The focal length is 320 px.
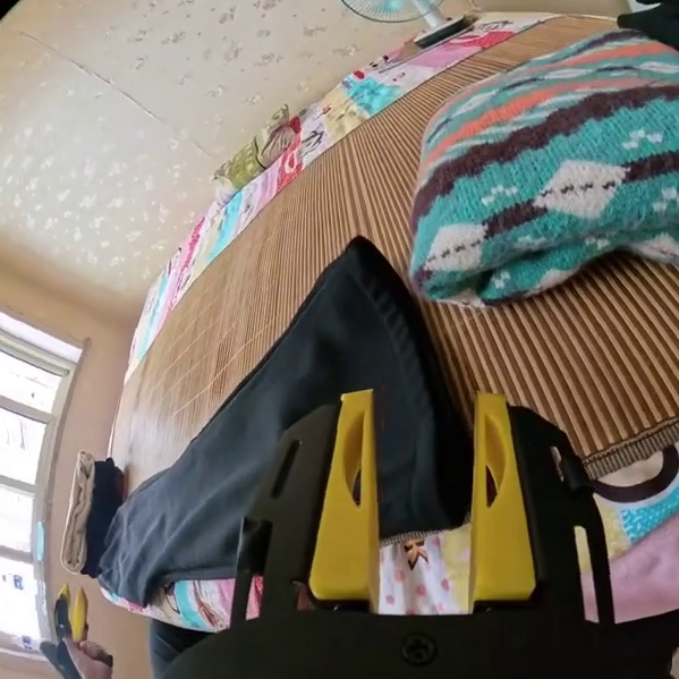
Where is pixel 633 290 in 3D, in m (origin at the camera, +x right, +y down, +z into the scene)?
(0.173, -0.040, 0.140)

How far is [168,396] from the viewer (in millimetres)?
676

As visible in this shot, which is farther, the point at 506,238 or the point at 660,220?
the point at 506,238

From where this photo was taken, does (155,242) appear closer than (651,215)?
No

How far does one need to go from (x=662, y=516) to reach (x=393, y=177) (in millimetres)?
449

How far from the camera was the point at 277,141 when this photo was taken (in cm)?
104.8

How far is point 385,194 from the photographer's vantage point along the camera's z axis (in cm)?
39.5

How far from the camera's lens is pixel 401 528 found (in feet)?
0.56

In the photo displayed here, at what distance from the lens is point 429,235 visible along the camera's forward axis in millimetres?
175

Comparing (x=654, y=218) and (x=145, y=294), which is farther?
(x=145, y=294)

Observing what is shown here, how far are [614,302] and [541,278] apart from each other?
52 millimetres

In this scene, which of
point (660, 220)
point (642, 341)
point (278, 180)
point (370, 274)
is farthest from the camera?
point (278, 180)

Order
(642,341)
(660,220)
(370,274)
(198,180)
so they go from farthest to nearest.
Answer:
(198,180) > (370,274) > (642,341) > (660,220)

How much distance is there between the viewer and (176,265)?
1.38 metres

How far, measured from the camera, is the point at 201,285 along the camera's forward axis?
2.756 ft

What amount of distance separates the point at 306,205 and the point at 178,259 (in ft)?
3.64

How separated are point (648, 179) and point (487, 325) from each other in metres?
0.14

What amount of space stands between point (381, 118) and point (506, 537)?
726mm

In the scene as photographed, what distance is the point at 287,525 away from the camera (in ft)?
0.23

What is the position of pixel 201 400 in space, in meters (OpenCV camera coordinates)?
(-0.238, 0.093, 0.520)

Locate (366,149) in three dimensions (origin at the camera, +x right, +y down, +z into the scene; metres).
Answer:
(0.031, -0.339, 0.526)

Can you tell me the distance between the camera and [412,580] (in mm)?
157

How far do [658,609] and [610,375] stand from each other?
13.9 centimetres
